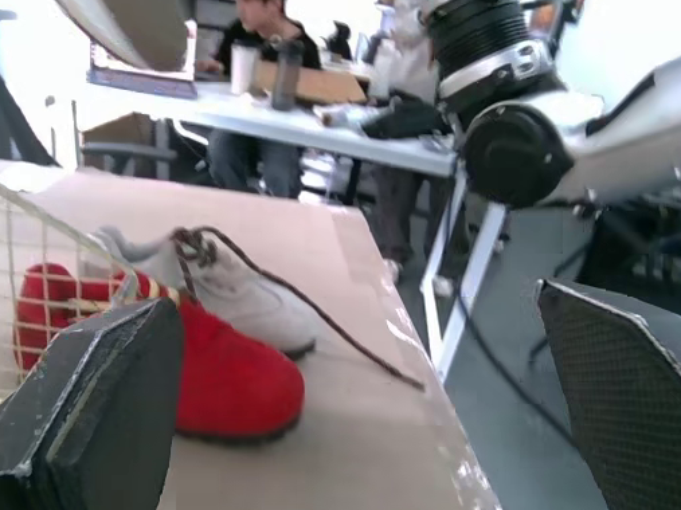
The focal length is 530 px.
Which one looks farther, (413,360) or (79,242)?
(413,360)

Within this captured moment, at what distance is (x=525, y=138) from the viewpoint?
31.7cm

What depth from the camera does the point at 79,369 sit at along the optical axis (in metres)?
0.064

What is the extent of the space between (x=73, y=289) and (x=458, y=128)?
10.04 inches

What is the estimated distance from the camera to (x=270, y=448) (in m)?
0.281

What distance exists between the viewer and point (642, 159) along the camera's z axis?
0.961 ft

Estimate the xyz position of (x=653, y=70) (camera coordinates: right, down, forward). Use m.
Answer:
(0.166, -0.098, 0.293)

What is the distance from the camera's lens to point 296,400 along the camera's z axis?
0.298 meters

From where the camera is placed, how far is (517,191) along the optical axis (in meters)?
0.332

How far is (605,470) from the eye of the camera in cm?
8.1

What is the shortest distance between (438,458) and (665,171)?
0.651 feet

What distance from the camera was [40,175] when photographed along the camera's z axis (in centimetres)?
59.4

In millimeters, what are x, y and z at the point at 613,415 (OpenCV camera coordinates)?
(40, 24, 79)

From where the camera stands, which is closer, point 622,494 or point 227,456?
point 622,494

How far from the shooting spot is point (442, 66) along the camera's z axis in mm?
348

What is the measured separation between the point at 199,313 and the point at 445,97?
0.207 metres

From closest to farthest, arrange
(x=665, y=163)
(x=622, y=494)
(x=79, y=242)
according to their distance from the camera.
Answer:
(x=622, y=494) < (x=79, y=242) < (x=665, y=163)

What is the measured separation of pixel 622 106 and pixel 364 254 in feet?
0.985

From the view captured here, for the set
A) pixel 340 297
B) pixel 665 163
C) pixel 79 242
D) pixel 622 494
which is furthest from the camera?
pixel 340 297

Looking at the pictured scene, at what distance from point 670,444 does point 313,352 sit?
31.9 centimetres

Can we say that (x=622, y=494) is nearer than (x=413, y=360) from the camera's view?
Yes

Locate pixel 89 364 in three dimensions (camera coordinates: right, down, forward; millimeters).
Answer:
(-32, 14, 65)

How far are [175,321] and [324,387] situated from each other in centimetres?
26.3
